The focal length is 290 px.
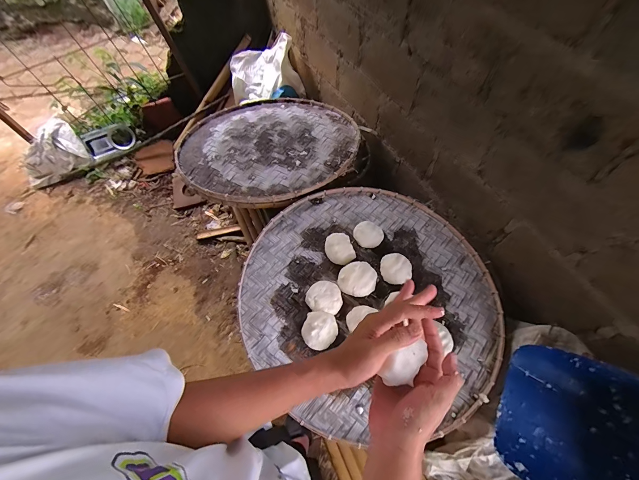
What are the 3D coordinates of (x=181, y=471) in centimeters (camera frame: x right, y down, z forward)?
(-10.7, 17.9, 22.4)

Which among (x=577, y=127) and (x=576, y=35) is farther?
(x=577, y=127)

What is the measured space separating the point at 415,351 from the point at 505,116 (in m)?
0.63

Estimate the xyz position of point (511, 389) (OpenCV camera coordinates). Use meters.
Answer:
(0.458, 0.357, 0.691)

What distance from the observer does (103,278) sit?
57.17 inches

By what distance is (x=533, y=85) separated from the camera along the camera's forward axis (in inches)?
23.78

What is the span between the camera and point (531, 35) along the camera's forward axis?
0.56 metres

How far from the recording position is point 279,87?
4.686 feet

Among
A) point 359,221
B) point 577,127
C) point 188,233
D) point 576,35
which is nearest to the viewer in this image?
point 576,35

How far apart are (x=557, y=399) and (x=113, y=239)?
1.93 metres

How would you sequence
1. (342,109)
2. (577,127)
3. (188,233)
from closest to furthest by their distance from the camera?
(577,127) → (342,109) → (188,233)

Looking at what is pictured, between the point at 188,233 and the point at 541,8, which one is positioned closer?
the point at 541,8

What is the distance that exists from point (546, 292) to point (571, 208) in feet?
0.84

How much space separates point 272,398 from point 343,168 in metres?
0.81

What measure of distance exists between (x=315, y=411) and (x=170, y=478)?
51.3 centimetres

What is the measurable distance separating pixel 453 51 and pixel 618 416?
0.94m

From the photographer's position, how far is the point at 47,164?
1.64m

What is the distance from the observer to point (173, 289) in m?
1.43

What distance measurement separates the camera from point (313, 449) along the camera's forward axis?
1136mm

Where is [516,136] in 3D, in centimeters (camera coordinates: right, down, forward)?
(46.8, -24.6, 68.9)

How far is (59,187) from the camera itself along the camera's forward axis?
1659 mm

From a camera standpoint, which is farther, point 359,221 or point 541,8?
point 359,221

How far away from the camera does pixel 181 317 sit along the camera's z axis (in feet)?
4.49
